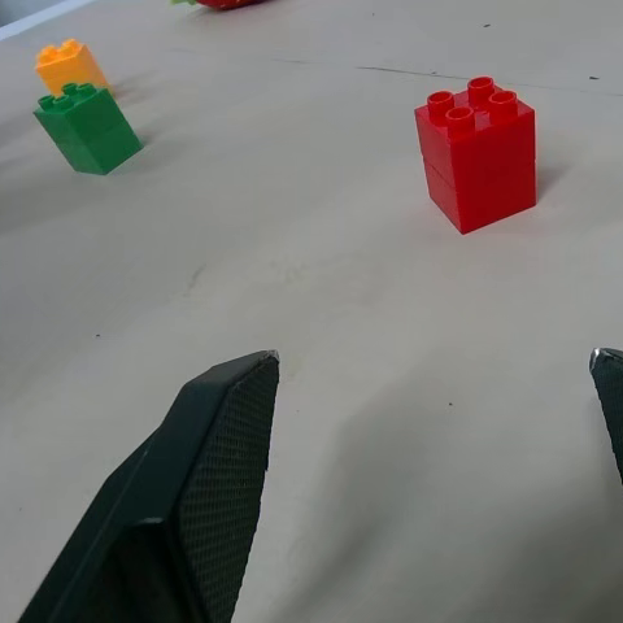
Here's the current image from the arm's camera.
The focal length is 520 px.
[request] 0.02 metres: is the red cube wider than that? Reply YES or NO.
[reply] YES
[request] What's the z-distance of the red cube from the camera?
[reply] 0.162 metres
